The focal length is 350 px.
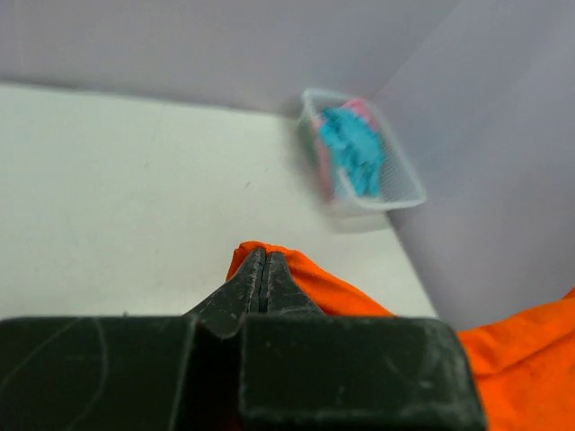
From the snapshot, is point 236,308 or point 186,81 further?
point 186,81

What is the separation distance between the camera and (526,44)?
692mm

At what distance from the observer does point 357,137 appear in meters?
0.841

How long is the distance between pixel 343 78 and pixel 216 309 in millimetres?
914

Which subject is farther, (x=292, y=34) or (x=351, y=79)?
(x=351, y=79)

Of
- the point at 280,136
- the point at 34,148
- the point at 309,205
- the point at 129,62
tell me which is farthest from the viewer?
the point at 280,136

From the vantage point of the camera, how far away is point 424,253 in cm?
91.1

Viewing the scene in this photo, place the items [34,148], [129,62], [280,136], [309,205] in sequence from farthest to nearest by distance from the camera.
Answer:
[280,136]
[309,205]
[129,62]
[34,148]

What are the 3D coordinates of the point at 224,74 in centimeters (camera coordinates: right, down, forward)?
(-12.2, -31.0, 75.6)

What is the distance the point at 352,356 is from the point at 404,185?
94.0 cm

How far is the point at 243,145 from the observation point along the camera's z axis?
31.86 inches

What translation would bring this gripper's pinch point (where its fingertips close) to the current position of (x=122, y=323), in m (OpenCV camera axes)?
(-0.010, -0.006, -0.115)

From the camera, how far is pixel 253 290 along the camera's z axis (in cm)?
9.8

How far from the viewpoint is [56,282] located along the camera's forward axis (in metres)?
0.493

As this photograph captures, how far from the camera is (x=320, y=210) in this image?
0.826 metres

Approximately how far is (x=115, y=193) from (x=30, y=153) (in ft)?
0.462

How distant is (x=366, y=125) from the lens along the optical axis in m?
0.898

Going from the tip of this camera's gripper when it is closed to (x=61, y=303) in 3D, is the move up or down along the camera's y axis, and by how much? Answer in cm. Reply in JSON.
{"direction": "down", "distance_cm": 10.1}

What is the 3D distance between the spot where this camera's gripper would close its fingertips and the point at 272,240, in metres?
0.568

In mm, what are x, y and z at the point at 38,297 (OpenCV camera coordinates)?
(-329, 107, 474)

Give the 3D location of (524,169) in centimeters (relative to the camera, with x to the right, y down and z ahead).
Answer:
(49.9, -10.2, 71.5)

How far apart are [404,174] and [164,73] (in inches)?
24.39

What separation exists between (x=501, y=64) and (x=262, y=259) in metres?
0.835

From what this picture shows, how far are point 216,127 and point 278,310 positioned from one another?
764 mm

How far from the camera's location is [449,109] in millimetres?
830

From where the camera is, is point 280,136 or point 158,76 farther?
point 280,136

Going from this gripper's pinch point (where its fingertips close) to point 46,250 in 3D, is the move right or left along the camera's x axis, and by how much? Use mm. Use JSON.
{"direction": "left", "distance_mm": 335}
